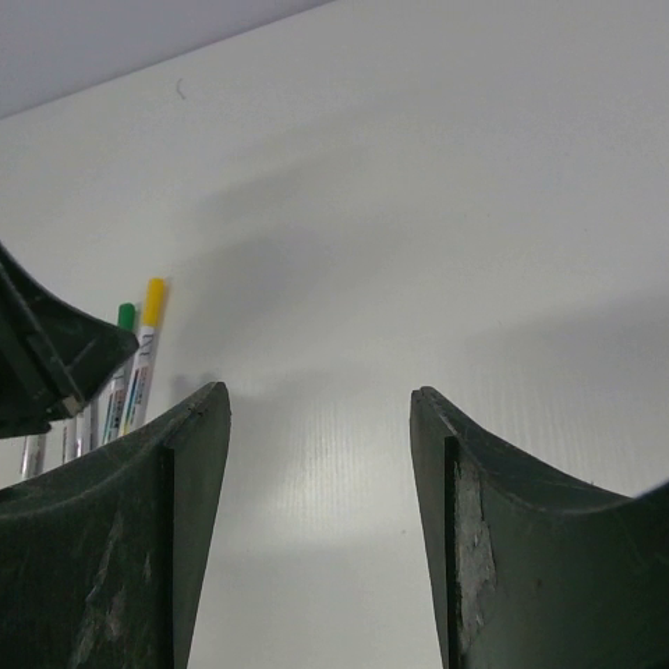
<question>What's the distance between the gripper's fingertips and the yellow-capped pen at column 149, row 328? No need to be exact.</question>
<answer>roughly 31 cm</answer>
